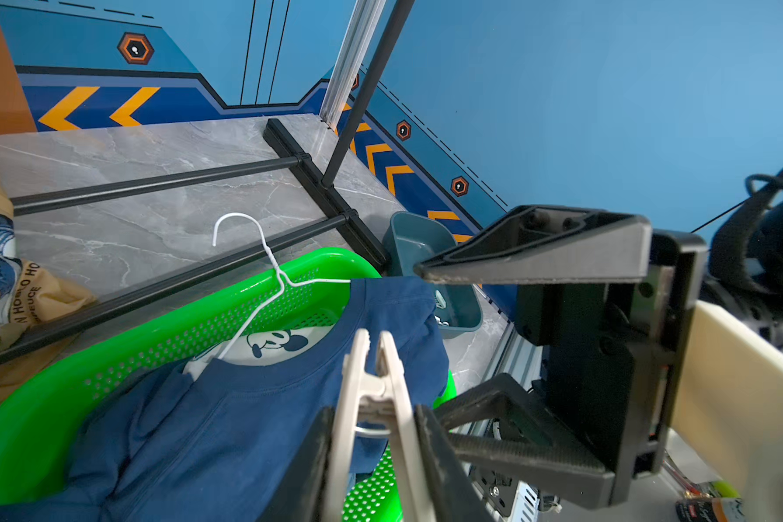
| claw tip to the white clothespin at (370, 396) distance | 10 mm. |
